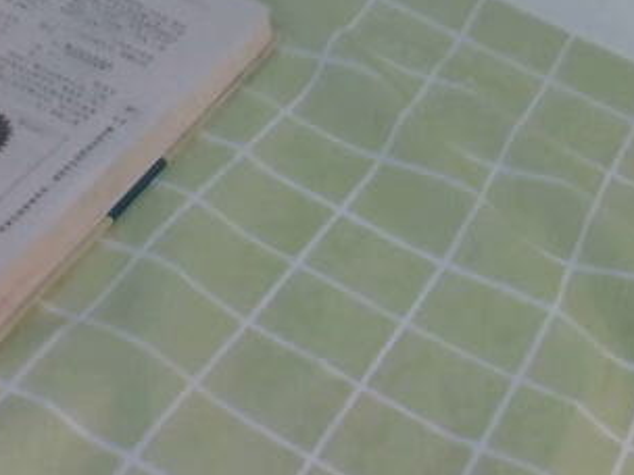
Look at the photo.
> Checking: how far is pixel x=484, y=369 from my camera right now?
About 0.467 m.
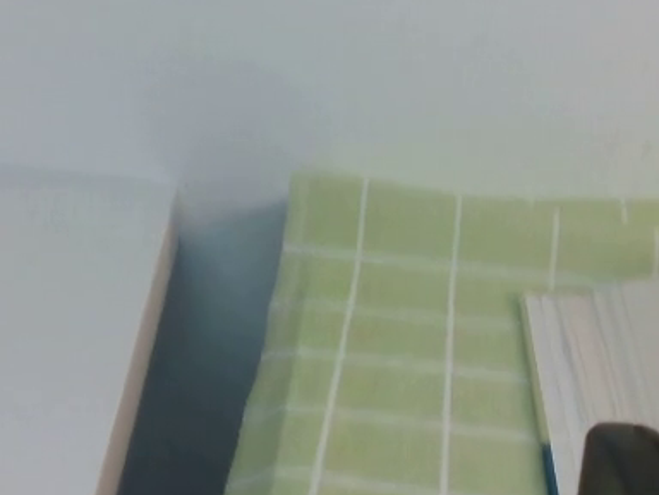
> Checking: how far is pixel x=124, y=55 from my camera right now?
About 0.586 m.
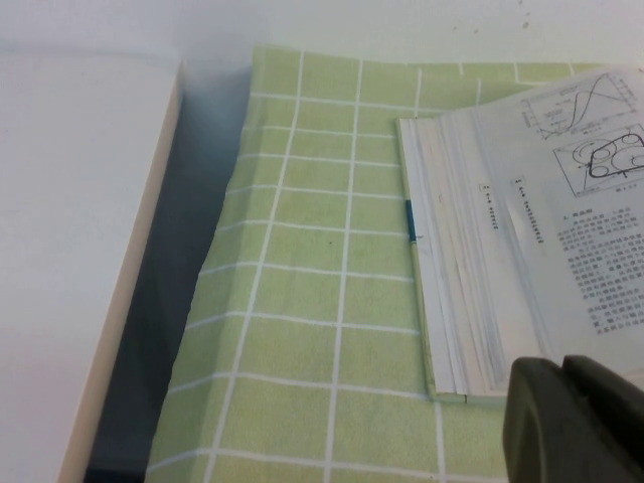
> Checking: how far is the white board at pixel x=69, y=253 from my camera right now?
About 0.371 m.
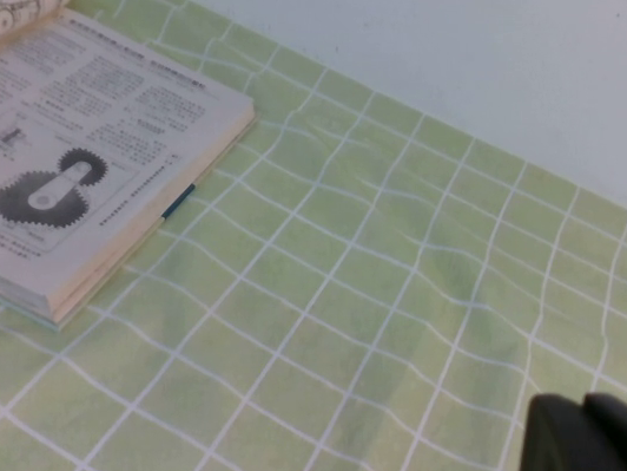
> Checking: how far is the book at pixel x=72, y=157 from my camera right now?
About 0.470 m.
